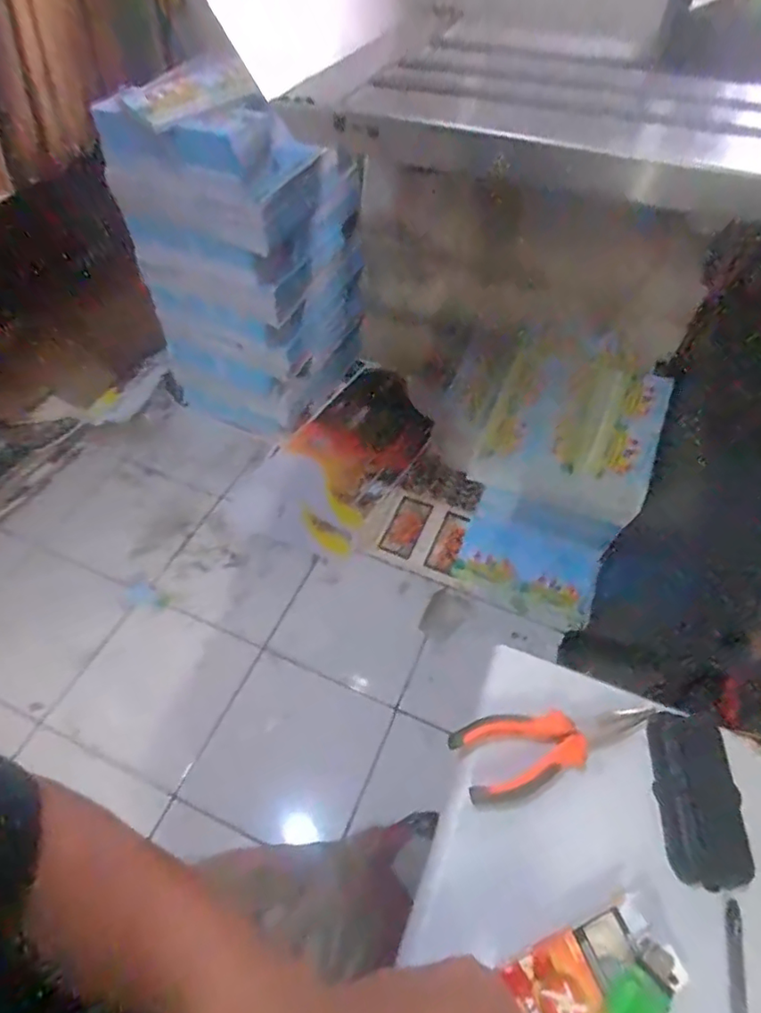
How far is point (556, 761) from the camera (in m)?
0.395
